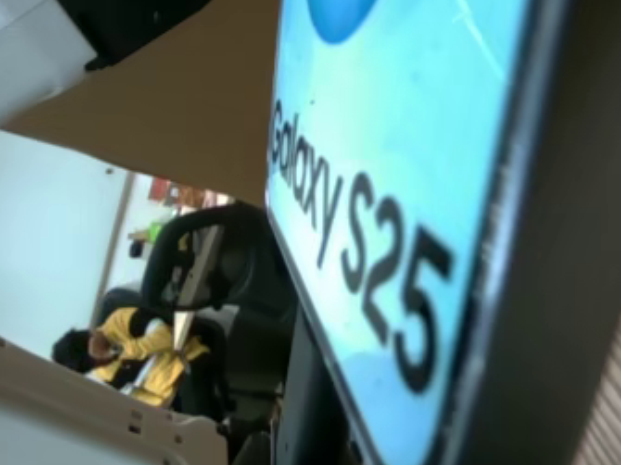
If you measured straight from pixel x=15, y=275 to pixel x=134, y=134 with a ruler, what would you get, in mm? 1810 millimetres
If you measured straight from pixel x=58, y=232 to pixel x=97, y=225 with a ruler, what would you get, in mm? 149 millimetres
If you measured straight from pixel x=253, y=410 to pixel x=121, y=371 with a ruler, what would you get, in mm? 537 millimetres
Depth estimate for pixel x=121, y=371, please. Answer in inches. 90.6 inches
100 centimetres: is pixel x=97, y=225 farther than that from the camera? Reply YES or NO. YES
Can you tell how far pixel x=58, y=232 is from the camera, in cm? 226.0 centimetres
